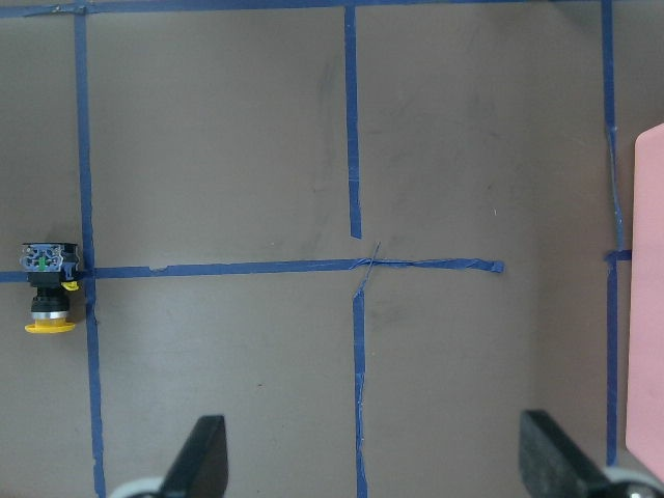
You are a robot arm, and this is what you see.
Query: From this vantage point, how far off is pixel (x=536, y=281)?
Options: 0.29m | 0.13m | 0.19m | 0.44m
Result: 0.44m
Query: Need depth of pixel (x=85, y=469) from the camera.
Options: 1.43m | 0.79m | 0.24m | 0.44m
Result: 0.44m
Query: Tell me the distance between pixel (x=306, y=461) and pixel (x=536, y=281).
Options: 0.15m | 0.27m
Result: 0.27m
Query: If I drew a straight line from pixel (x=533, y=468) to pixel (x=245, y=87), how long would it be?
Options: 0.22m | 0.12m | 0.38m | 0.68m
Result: 0.38m
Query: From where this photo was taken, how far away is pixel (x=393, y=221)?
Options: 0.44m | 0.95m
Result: 0.44m
